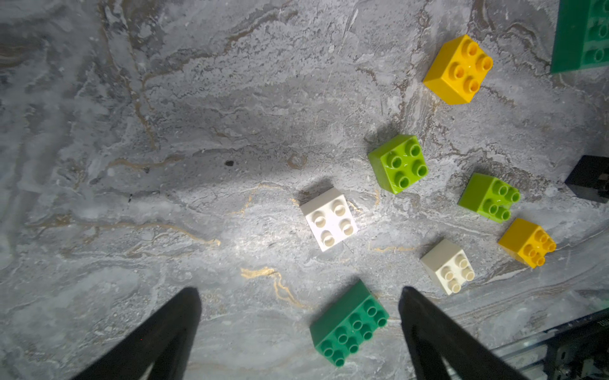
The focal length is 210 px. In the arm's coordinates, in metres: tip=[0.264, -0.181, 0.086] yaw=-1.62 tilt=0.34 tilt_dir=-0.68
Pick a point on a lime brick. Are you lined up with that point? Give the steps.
Lime brick: at (396, 160)
Going straight down, the gripper lands at: (280, 229)
Offset right in the picture ≈ 0.083 m
Offset up in the picture ≈ 0.051 m
Picture right, in the arm's axes = (cos(yaw), sin(yaw)) = (cos(-1.62), sin(-1.62)) = (-0.049, -0.999)
Picture up, in the arm's axes = (-sin(yaw), cos(yaw)) = (0.999, -0.049)
Move = offset right × picture right + offset up × picture up = 0.083 × (-0.049, -0.999) + 0.051 × (0.999, -0.049) = (0.047, -0.085) m
Target = tip + move = (0.264, -0.181) + (0.047, -0.085) = (0.311, -0.266) m
Distance to move = √(0.047² + (-0.085)²) = 0.097 m
Lined up (within 0.02 m)? 0.097 ≥ 0.02, so no
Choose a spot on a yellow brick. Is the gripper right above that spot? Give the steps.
Yellow brick: at (461, 65)
Going straight down, the gripper lands at: (280, 229)
Offset right in the picture ≈ 0.127 m
Offset up in the picture ≈ 0.113 m
Picture right, in the arm's axes = (cos(yaw), sin(yaw)) = (cos(-1.62), sin(-1.62)) = (-0.049, -0.999)
Picture up, in the arm's axes = (-sin(yaw), cos(yaw)) = (0.999, -0.049)
Move = offset right × picture right + offset up × picture up = 0.127 × (-0.049, -0.999) + 0.113 × (0.999, -0.049) = (0.107, -0.132) m
Target = tip + move = (0.264, -0.181) + (0.107, -0.132) = (0.371, -0.313) m
Distance to move = √(0.107² + (-0.132)²) = 0.170 m
Lined up (within 0.02 m)? 0.170 ≥ 0.02, so no
